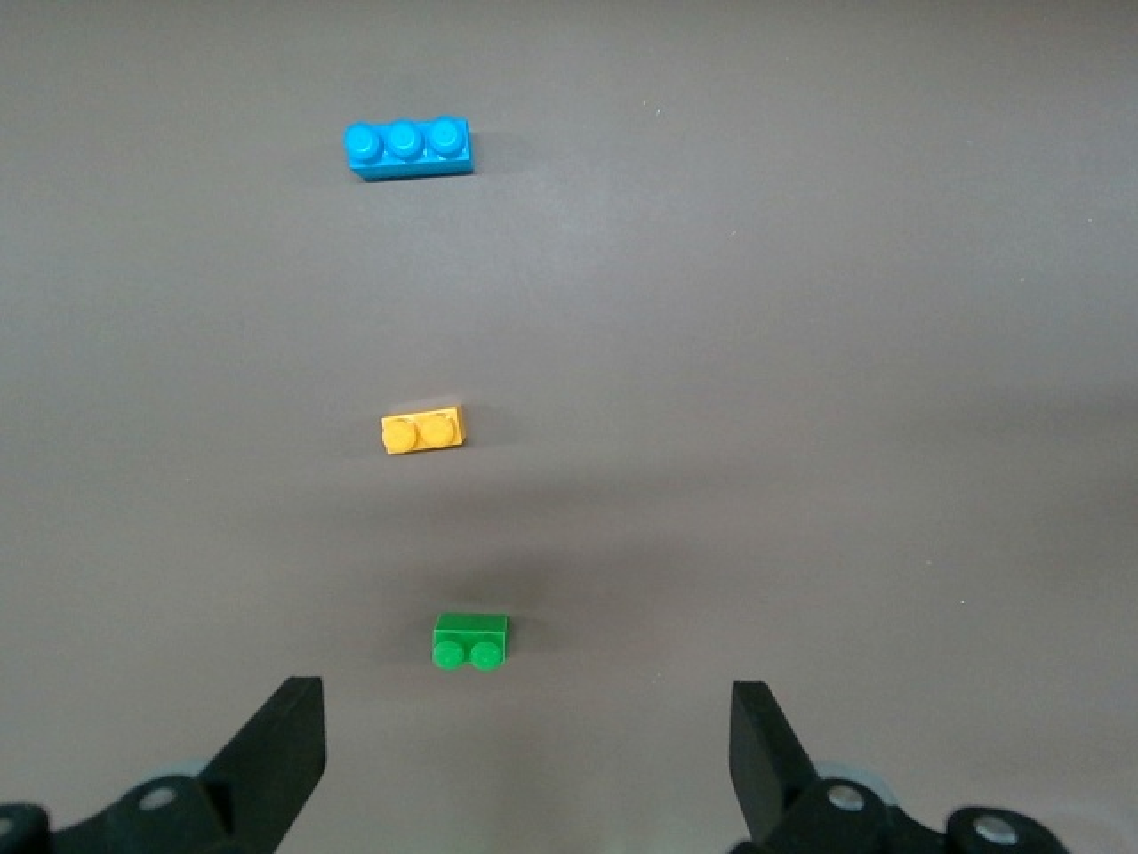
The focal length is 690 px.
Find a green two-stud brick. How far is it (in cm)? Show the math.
Location: (472, 643)
Endpoints: (432, 641), (507, 643)
Apparent span = sqrt((507 - 432)^2 + (643 - 641)^2) = 75 px
True span ≈ 6.4 cm
Distance from the camera = focal length * true span / apparent span = 690 * 6.4 / 75 = 58.9 cm
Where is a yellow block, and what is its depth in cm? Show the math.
Location: (424, 433)
Endpoints: (383, 437), (464, 424)
Apparent span = sqrt((464 - 383)^2 + (437 - 424)^2) = 82 px
True span ≈ 6.6 cm
Distance from the camera = focal length * true span / apparent span = 690 * 6.6 / 82 = 55.5 cm
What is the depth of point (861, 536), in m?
0.65
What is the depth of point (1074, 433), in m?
0.64
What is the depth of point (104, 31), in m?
0.54
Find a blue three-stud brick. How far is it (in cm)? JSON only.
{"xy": [411, 146], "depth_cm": 52.1}
